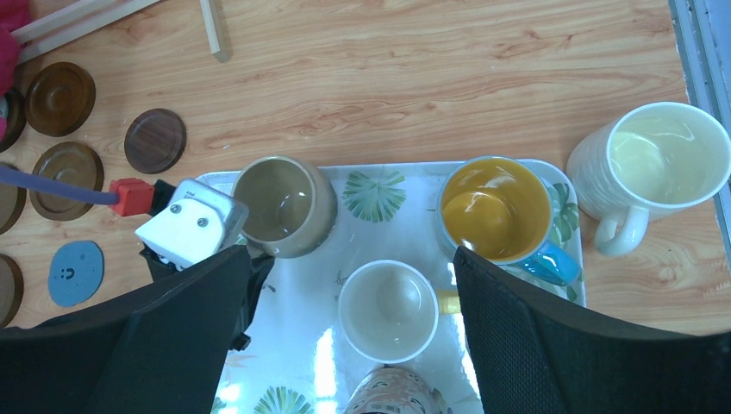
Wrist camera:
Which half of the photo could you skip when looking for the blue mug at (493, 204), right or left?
left
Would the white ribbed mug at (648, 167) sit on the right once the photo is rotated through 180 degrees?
no
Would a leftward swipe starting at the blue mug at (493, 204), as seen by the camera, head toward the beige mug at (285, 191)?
yes
